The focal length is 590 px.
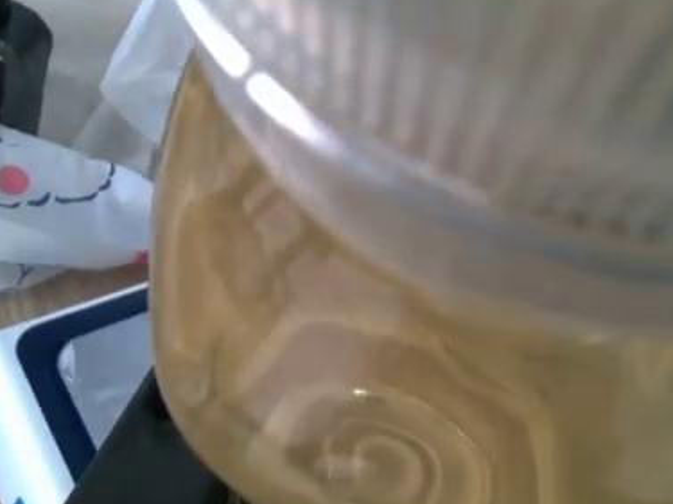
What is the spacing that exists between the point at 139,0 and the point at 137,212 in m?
0.204

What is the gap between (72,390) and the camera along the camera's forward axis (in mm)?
235

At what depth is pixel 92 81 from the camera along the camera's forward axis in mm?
404

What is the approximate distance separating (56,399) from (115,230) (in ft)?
0.319

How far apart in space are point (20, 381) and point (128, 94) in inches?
9.08

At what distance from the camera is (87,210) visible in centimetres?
29.2

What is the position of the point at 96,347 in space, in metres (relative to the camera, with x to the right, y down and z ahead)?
(-0.100, 0.040, 0.248)

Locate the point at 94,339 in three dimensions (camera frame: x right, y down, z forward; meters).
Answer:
(-0.101, 0.037, 0.249)

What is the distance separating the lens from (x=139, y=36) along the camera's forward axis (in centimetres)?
41.8

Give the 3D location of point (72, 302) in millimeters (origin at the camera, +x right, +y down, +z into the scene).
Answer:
(-139, 27, 316)

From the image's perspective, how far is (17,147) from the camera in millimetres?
277

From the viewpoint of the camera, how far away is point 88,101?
397mm

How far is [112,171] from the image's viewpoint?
29.8 centimetres

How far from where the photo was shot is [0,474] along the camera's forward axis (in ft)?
0.771

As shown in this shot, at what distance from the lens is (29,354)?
0.235m
